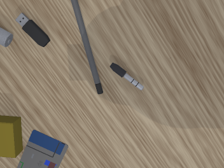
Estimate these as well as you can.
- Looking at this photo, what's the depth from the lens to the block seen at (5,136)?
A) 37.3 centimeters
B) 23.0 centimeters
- A
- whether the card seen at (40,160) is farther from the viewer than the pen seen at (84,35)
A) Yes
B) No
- A
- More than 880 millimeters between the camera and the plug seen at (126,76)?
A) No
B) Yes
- A
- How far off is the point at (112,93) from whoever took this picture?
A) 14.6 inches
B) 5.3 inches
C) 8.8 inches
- A
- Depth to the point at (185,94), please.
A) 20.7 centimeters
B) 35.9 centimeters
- B
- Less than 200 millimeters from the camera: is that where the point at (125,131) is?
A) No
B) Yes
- A
